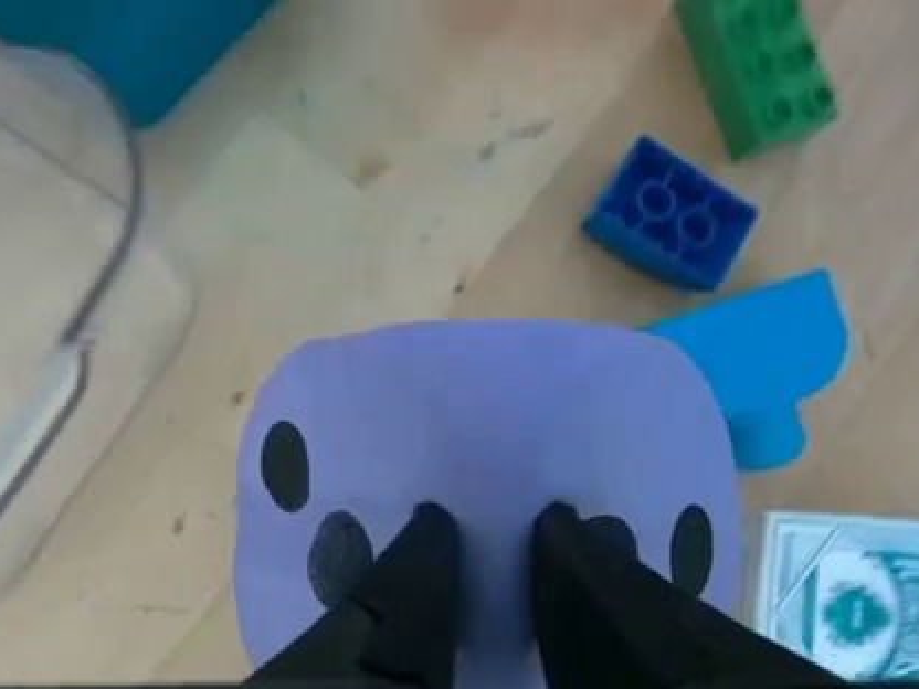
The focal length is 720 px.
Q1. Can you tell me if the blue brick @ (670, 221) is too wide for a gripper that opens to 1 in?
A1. yes

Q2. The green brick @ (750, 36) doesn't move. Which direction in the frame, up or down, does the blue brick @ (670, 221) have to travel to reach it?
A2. up

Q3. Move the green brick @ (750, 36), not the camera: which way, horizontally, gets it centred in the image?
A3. left

